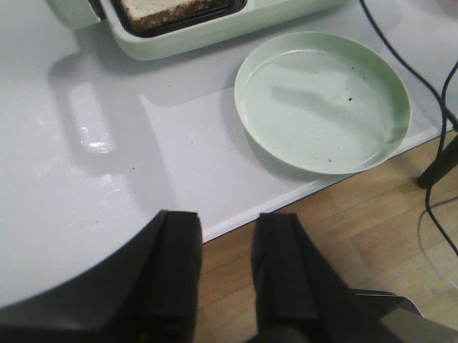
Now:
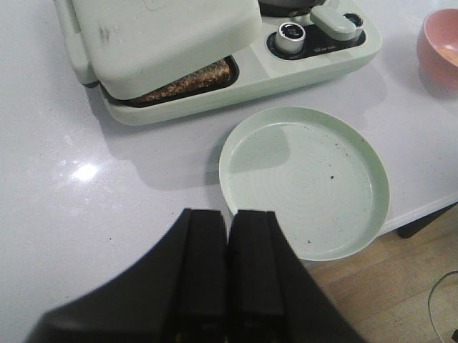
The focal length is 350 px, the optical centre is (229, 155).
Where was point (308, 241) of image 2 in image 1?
[329, 160]
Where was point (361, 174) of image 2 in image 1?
[380, 95]
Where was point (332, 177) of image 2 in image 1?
[350, 99]
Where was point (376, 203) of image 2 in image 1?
[396, 120]
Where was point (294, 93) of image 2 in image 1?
[306, 22]
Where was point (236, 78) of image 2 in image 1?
[245, 3]
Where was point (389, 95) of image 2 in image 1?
[405, 17]
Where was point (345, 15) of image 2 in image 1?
out of view
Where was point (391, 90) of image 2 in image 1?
[407, 12]
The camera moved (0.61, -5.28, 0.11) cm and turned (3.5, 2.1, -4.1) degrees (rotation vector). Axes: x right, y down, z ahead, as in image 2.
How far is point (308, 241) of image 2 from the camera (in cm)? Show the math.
Same point in image 1: (329, 160)
Lens distortion: small
Without the rotation = (329, 160) rotated by (-3.5, -2.1, 4.1) degrees = (314, 188)
Disparity in y = 188 - 241 = -53 px
Pixels from centre = 188 - 155 = 33 px
Depth = (focal length · move down - pixels from centre · move ahead) / disparity = (350 · (-5.28) - 33 · 0.11) / (-53) = (-1848 - 3.63) / (-53) = -1851.63 / (-53) = 34.9 cm
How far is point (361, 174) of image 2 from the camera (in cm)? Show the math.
Same point in image 1: (380, 95)
Lens distortion: small
Without the rotation = (380, 95) rotated by (-3.5, -2.1, 4.1) degrees = (367, 128)
Disparity in y = 128 - 174 = -46 px
Pixels from centre = 128 - 155 = -27 px
Depth = (focal length · move down - pixels from centre · move ahead) / disparity = (350 · (-5.28) - (-27) · 0.11) / (-46) = (-1848 - (-2.97)) / (-46) = -1845.03 / (-46) = 40.1 cm
